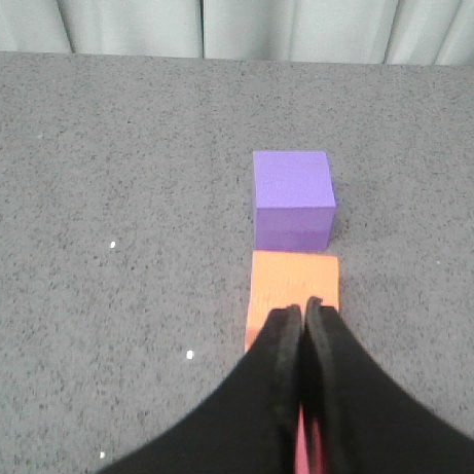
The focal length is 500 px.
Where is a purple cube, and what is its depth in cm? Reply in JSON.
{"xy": [295, 199], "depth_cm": 37.9}
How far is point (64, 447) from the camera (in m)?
0.316
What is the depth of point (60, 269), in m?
0.391
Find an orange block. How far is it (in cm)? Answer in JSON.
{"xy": [286, 278], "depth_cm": 33.4}
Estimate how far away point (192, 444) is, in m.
0.065
